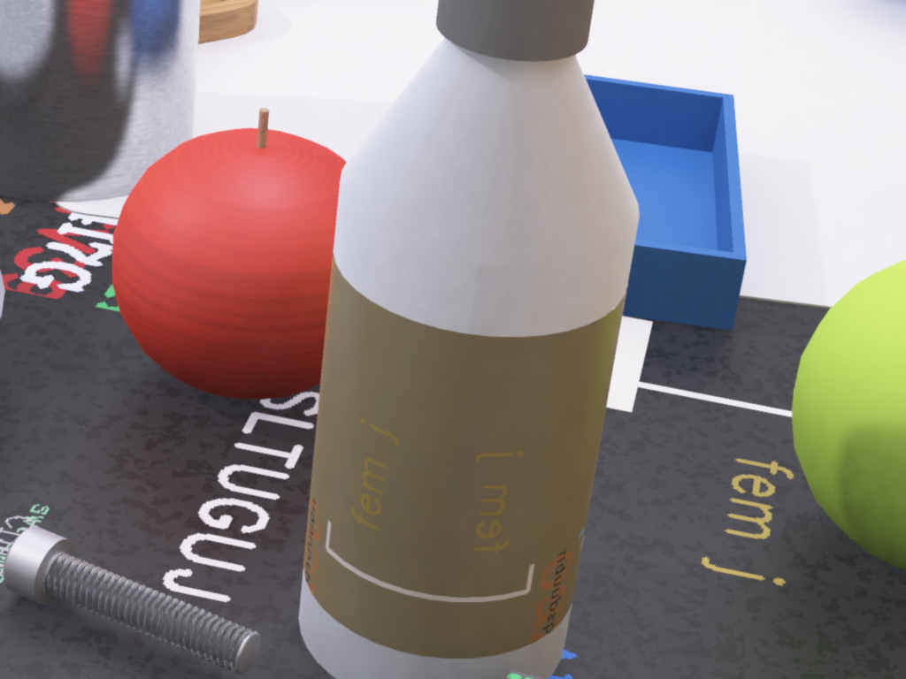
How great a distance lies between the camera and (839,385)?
19.75 inches

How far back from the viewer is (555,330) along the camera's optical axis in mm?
420

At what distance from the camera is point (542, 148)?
410 mm

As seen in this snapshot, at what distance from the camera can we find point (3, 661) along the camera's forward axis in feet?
1.52

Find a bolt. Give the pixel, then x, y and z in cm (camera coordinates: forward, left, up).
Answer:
(123, 600), at (46.8, 7.2, -5.7)

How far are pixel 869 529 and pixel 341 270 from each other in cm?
15.3

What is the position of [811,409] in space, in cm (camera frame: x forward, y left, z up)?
(51.0, -8.5, -1.7)

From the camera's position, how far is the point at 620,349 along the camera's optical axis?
1.999 ft

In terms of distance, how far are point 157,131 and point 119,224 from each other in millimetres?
110

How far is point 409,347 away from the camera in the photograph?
0.42 metres

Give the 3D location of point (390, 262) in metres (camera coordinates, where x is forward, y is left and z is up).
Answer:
(0.416, 0.012, 0.015)

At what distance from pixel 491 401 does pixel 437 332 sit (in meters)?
0.02

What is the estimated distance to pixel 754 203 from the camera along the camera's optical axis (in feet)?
2.30

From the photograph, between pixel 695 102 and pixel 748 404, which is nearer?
pixel 748 404

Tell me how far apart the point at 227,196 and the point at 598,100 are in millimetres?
223

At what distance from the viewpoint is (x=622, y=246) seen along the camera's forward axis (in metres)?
0.42

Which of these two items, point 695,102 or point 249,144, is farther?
point 695,102

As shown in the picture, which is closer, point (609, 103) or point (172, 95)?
point (172, 95)
